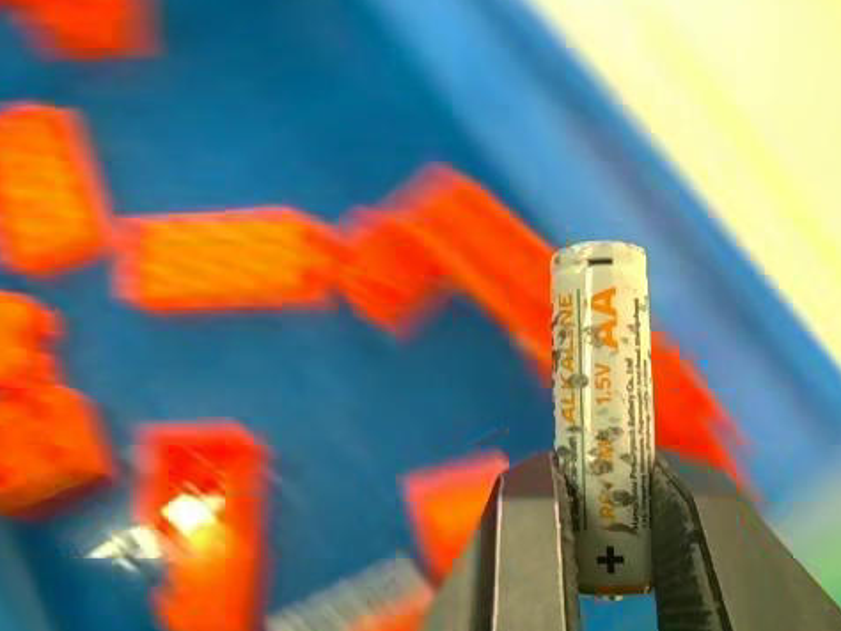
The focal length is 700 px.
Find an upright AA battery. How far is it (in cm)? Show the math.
Location: (602, 435)
Edge pixels: (598, 241), (609, 594)
Span in pixels = sqrt((609 - 598)**2 + (594 - 241)**2) = 353 px
Real span ~ 5.1 cm
Depth = focal length * real span / span in pixels = 700 * 5.1 / 353 = 10.1 cm
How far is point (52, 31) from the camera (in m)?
0.243
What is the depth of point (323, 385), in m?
0.208
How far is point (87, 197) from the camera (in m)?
0.224
